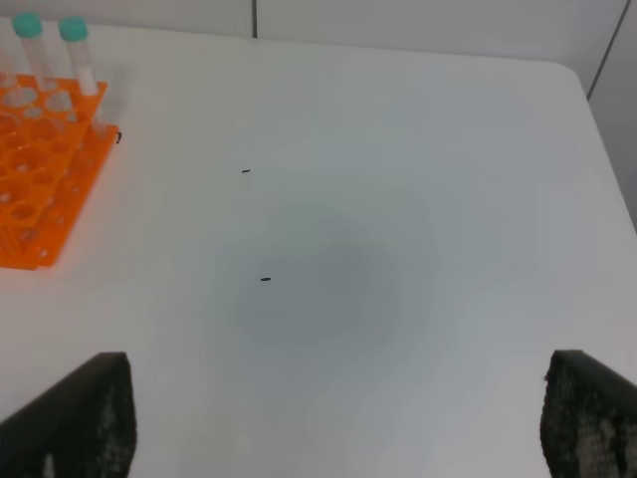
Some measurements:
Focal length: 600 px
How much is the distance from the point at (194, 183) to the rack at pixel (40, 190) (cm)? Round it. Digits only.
13

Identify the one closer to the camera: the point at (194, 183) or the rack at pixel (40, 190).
rack at pixel (40, 190)

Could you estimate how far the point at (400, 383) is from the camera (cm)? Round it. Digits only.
42

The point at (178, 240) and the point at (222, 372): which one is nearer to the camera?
point at (222, 372)

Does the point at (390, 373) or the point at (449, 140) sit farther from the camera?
point at (449, 140)

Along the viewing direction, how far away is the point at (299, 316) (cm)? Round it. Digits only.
45

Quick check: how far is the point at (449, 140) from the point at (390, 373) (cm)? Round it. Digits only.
27

